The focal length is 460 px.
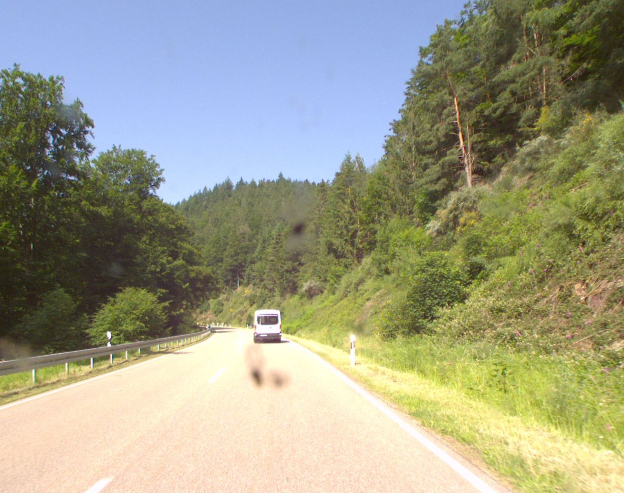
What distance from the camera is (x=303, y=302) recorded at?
7844 cm

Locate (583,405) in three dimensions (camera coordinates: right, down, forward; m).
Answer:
(4.11, 2.42, 7.20)

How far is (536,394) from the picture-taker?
7.21m

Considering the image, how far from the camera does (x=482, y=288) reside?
19941 mm

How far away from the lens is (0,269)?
132 ft

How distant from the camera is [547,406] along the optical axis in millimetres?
6949

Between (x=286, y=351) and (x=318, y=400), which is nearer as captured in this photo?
(x=318, y=400)

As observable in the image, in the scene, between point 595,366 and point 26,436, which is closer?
point 26,436

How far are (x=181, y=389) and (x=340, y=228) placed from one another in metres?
58.6

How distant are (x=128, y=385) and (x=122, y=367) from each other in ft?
18.2

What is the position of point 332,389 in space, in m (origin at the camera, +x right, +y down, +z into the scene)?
(0.44, 3.17, 10.11)

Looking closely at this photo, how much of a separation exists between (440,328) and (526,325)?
4.72 meters

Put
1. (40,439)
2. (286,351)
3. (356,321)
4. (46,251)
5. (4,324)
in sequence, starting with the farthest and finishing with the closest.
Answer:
(46,251) > (4,324) > (356,321) > (286,351) > (40,439)

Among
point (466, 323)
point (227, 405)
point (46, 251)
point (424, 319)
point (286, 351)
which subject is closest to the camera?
point (227, 405)

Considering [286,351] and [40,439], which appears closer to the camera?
[40,439]

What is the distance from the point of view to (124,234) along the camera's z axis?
56.3 metres

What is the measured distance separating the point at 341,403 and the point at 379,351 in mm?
11731

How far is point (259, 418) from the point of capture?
6.97 metres

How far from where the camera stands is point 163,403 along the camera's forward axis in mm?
8406

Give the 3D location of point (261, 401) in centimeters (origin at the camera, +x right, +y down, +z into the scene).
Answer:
(-99, 294, 851)

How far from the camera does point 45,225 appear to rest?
1663 inches

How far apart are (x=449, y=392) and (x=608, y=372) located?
9.49 feet

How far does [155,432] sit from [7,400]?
509cm
